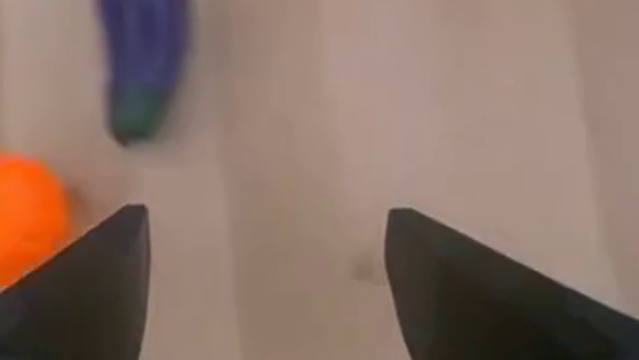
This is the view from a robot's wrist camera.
camera to the surface at (x=478, y=180) distance pls
A) 64 mm B) 254 mm C) 128 mm D) 32 mm
Answer:
B) 254 mm
What is the distance between the camera and the surface at (x=246, y=246)?
A) 174 mm B) 249 mm
Answer:
B) 249 mm
The surface at (x=478, y=180) to the surface at (x=92, y=155), how far?
A) 39 mm B) 315 mm C) 157 mm D) 78 mm
Answer:
C) 157 mm
Need depth of the surface at (x=373, y=330) from the camera.
A) 150 mm B) 249 mm
Answer:
B) 249 mm
Estimate how far from the lens the surface at (x=379, y=42) is.
A) 153 mm B) 257 mm C) 54 mm D) 91 mm
Answer:
B) 257 mm
What's the camera's distance to the surface at (x=611, y=231)?
A) 460 mm B) 254 mm
Answer:
B) 254 mm
